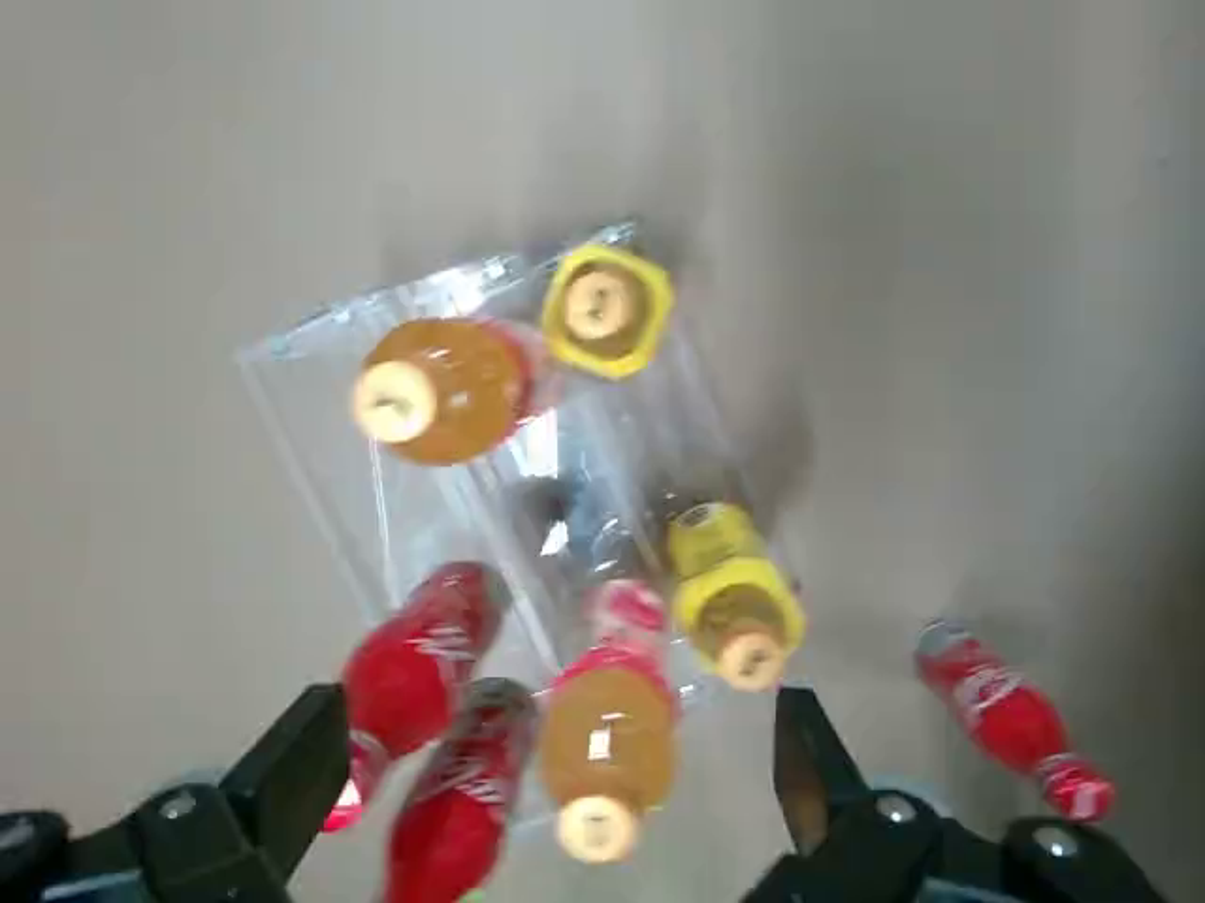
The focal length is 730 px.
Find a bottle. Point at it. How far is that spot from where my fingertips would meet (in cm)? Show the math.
Where the fingertips would meet: pixel (567, 699), depth ≈ 15.6 cm
Bottle: pixel (1002, 710), depth ≈ 44.5 cm
Forward = object depth - fingertip depth = 44.5 - 15.6 = 28.9 cm
Right of the fingertips ≈ 25.2 cm
Down from the fingertips ≈ 10.2 cm
Distance = √(forward² + right² + down²) = √(28.9² + 25.2² + 10.2²) = 39.7 cm
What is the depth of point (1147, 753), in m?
0.564
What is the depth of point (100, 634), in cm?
61.4
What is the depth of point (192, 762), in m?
0.627
